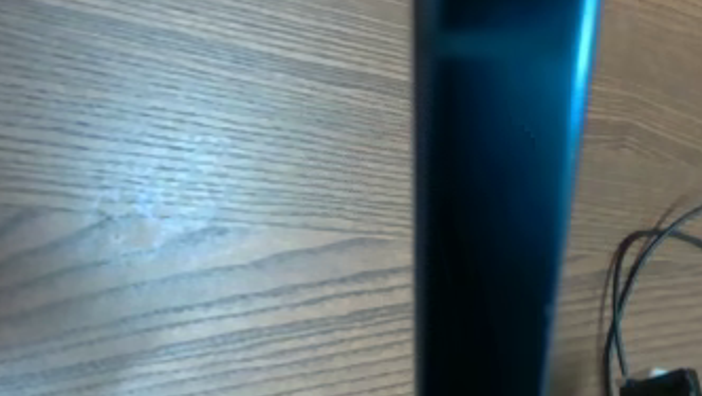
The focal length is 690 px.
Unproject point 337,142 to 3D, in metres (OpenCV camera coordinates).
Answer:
(-0.006, -0.030, 0.382)

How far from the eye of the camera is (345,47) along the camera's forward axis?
1.267 ft

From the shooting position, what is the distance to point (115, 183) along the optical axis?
32.9 cm

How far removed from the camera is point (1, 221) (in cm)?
30.7

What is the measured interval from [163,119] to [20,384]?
0.427ft

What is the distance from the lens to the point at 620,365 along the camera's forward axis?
0.481 meters

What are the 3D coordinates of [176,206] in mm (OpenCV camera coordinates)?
(-82, 4, 341)

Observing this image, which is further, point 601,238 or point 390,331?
point 601,238

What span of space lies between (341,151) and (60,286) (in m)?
0.152

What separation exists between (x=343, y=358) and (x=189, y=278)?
0.313 ft

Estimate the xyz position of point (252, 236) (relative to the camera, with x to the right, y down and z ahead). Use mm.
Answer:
(-48, 19, 358)

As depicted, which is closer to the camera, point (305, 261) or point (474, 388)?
point (474, 388)

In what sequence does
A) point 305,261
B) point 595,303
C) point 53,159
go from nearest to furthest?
point 53,159, point 305,261, point 595,303

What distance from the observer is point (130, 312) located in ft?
1.083

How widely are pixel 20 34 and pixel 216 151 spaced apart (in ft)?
0.317

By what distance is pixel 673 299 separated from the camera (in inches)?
20.27

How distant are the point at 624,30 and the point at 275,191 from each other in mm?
304

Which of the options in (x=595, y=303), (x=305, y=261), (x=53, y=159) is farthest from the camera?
(x=595, y=303)

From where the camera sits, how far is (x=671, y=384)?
36.0 centimetres

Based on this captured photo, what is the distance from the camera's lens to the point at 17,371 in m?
0.309

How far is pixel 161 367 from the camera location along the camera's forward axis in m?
0.336

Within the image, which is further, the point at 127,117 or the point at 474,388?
the point at 127,117
